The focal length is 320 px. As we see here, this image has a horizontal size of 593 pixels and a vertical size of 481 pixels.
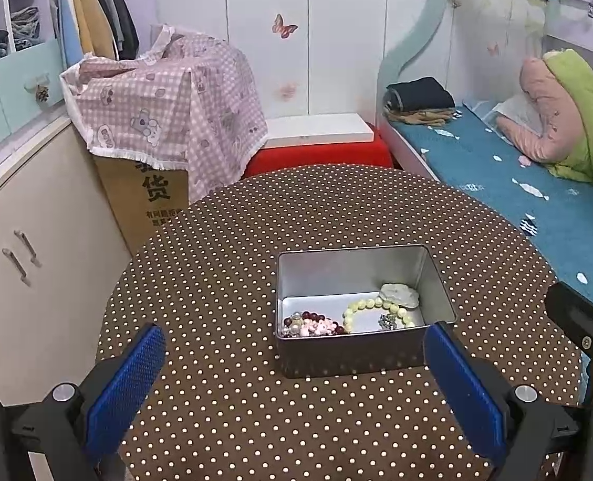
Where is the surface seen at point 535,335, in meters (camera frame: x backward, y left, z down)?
(-0.281, -0.267, 0.108)

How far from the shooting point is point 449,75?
156.9 centimetres

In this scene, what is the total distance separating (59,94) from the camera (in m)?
0.835

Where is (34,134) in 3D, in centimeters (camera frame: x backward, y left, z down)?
(-77.0, 86.2, -34.6)

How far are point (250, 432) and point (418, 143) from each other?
1.353 meters

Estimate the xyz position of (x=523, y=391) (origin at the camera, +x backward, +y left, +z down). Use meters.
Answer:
(-0.064, -0.060, 0.040)

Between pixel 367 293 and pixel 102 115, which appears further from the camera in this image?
pixel 102 115

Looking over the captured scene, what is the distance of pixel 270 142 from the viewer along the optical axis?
148.4 centimetres

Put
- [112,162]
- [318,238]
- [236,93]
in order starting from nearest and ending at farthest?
[318,238] → [112,162] → [236,93]

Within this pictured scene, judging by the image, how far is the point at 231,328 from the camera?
1.059ft

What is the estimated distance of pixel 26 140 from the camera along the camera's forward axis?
2.400ft

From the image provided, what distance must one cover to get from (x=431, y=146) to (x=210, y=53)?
100.2 cm

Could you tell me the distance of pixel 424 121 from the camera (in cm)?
145.0

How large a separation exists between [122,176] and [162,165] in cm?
24.0

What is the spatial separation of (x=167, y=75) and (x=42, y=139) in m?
0.439

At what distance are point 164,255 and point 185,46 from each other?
1.251 meters

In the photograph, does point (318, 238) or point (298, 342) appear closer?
point (298, 342)

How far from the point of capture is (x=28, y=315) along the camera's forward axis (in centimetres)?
62.2

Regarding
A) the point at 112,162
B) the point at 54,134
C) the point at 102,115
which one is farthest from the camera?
the point at 112,162

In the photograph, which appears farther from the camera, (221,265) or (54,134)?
(54,134)

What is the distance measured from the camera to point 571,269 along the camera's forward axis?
2.313 ft

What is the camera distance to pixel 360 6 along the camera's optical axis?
4.354 feet

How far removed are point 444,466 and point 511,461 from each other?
22.5cm
